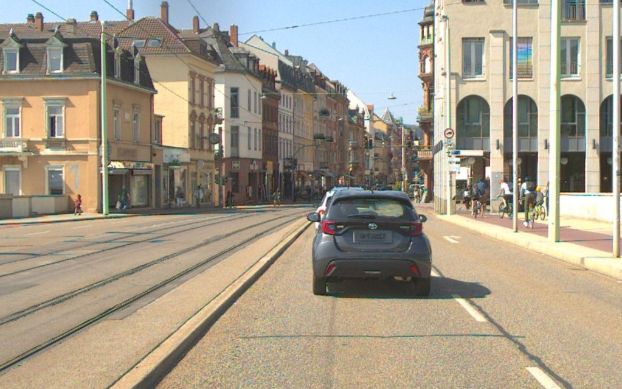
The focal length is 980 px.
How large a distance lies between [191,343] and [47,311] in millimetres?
3114

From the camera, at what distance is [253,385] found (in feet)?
25.6

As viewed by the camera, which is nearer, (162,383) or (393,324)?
(162,383)

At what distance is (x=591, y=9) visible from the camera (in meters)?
57.7

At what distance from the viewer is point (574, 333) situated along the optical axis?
10.5m

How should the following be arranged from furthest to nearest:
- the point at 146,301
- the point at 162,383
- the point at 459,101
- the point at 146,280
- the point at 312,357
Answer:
1. the point at 459,101
2. the point at 146,280
3. the point at 146,301
4. the point at 312,357
5. the point at 162,383

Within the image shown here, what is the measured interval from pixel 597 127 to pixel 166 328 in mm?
51246

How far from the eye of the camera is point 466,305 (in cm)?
1313

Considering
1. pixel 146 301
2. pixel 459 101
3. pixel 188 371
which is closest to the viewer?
pixel 188 371

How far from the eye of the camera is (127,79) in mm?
67237

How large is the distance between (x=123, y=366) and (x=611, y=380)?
4.00 metres

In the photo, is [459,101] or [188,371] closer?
[188,371]

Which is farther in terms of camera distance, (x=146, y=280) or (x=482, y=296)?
(x=146, y=280)

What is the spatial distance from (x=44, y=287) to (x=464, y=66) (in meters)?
52.3

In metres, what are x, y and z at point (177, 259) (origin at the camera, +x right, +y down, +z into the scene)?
(-2.82, 1.30, 21.01)

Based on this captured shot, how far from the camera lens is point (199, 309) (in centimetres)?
1196

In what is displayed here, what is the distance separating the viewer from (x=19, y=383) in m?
7.62

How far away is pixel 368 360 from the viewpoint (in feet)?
29.2

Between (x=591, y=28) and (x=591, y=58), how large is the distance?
168 cm

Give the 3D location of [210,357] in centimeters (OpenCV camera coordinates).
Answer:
(-93, 143, 912)

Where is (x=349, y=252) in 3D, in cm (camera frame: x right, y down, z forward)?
(54, 78, 1382)

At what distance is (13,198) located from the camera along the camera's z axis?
53366 millimetres

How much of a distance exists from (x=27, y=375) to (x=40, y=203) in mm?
52136
